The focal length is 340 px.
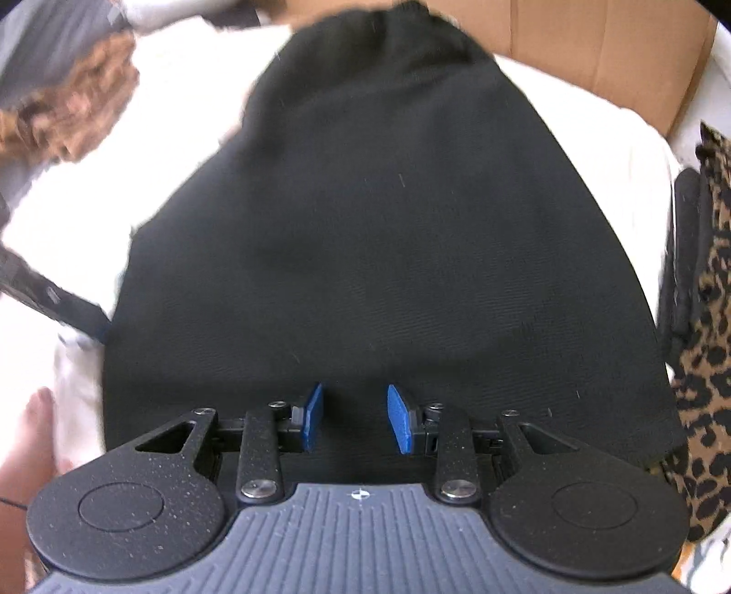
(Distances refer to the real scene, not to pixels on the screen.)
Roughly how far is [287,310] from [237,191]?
0.364 feet

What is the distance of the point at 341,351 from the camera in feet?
0.552

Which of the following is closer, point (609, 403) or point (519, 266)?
point (609, 403)

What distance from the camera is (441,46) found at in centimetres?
29.5

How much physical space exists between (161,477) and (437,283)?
0.168 metres

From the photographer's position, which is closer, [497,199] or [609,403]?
[609,403]

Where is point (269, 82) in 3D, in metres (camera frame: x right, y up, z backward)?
(-0.096, 0.231, -0.276)

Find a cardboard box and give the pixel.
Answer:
[594,50]

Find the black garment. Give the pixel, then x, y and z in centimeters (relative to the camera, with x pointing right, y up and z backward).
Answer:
(379, 238), at (1.0, 4.5, -20.7)

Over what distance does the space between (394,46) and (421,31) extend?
0.155 feet

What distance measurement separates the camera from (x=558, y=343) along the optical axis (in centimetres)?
16.9

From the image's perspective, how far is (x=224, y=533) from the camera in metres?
0.044

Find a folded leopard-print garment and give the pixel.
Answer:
[704, 320]

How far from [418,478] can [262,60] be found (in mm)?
507

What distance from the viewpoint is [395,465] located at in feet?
0.459

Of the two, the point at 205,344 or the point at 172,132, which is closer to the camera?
the point at 205,344

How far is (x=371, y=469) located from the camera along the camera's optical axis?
140 mm

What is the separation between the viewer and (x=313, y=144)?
249 mm

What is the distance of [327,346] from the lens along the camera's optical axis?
171 mm

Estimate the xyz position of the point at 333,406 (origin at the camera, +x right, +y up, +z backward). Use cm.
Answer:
(-1.4, -4.4, -15.3)
